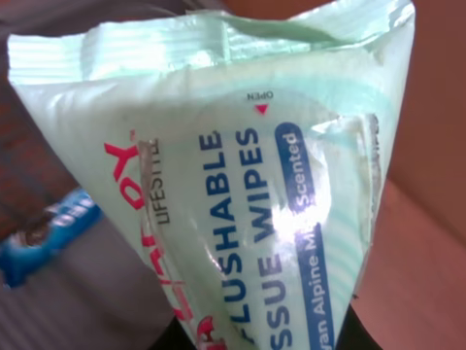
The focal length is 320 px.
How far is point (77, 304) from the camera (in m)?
0.378
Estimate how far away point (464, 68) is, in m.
0.413
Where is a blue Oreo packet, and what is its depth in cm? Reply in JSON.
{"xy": [24, 252], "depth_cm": 35.6}
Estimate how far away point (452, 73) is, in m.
0.427
